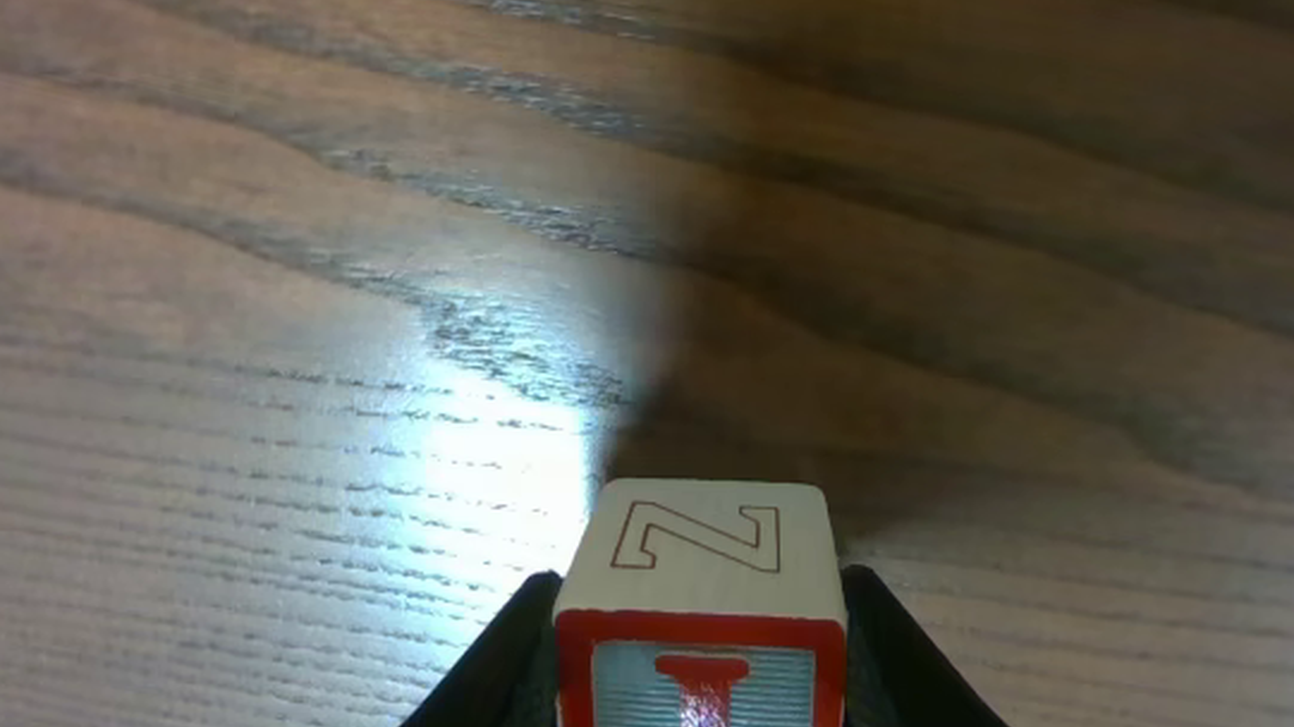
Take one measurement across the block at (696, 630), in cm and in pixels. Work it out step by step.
Real span ≈ 2.8 cm
Edges: (556, 630), (845, 630)
Span in the image = 845 − 556 = 289 px
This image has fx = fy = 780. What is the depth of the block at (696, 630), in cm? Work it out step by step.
Distance from the camera = focal length × real span ÷ span in the image = 780 × 2.8 ÷ 289 = 7.6 cm
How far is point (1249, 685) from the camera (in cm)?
10.9
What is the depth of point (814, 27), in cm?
8.7
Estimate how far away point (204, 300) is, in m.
0.103
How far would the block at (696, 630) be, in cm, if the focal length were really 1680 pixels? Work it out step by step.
Distance from the camera = focal length × real span ÷ span in the image = 1680 × 2.8 ÷ 289 = 16.3 cm
